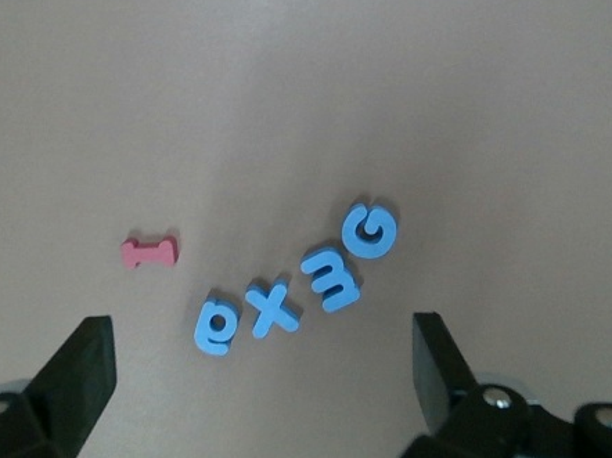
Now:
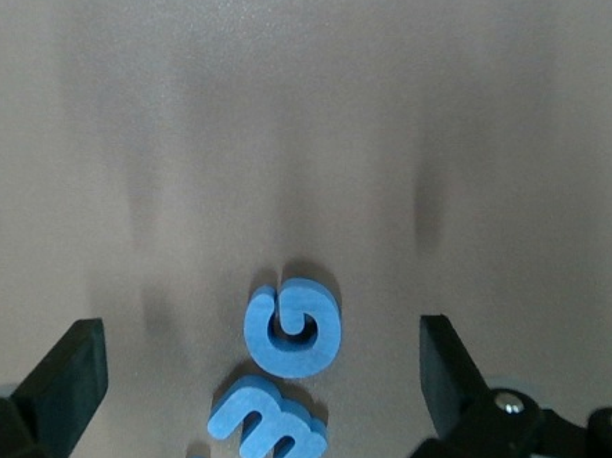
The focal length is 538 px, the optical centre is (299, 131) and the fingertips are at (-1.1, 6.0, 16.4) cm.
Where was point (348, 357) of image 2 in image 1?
[388, 257]
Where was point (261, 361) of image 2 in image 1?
[345, 241]
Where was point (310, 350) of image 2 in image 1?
[373, 245]
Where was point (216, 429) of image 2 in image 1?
[304, 267]
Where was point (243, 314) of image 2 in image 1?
[345, 214]
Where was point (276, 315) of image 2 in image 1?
[364, 220]
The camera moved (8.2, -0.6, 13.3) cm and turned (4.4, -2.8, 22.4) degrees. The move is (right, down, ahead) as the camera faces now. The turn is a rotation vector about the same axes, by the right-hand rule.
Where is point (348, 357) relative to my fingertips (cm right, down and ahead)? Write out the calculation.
In image 1: (388, 257)
Lens distortion: small
With the camera's turn undone = (388, 257) rotated by (-4.4, 2.8, -22.4) degrees = (467, 252)
Disparity in x = 467 - 348 = 119 px
Pixels from centre = 467 - 299 = 168 px
Depth = (focal length * move right - pixels from centre * move ahead) / disparity = (538 * 8.2 - 168 * 13.3) / 119 = (4411.6 - 2234.4) / 119 = 2177.2 / 119 = 18.3 cm
Right of the camera = (x - centre x) * depth / focal length = (348 - 299) * 18.3 / 538 = 1.7 cm
Down from the camera = (y - centre y) * depth / focal length = (357 - 131) * 18.3 / 538 = 7.7 cm
Offset = (right, down, depth) - fingertips = (1.7, 7.7, 18.3) - (-1.1, 6.0, 16.4) = (2.8, 1.7, 1.9) cm
Would the fingertips close on that exact spot? no
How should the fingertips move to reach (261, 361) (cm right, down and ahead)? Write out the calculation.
In image 1: (345, 241)
Lens distortion: small
With the camera's turn undone = (345, 241) rotated by (-4.4, 2.8, -22.4) degrees = (420, 253)
Disparity in x = 420 - 261 = 159 px
Pixels from centre = 420 - 299 = 121 px
Depth = (focal length * move right - pixels from centre * move ahead) / disparity = (538 * 8.2 - 121 * 13.3) / 159 = (4411.6 - 1609.3) / 159 = 2802.3 / 159 = 17.6 cm
Right of the camera = (x - centre x) * depth / focal length = (261 - 299) * 17.6 / 538 = -1.2 cm
Down from the camera = (y - centre y) * depth / focal length = (361 - 131) * 17.6 / 538 = 7.5 cm
Offset = (right, down, depth) - fingertips = (-1.2, 7.5, 17.6) - (-1.1, 6.0, 16.4) = (-0.1, 1.5, 1.2) cm
Would the fingertips close on that exact spot? maybe
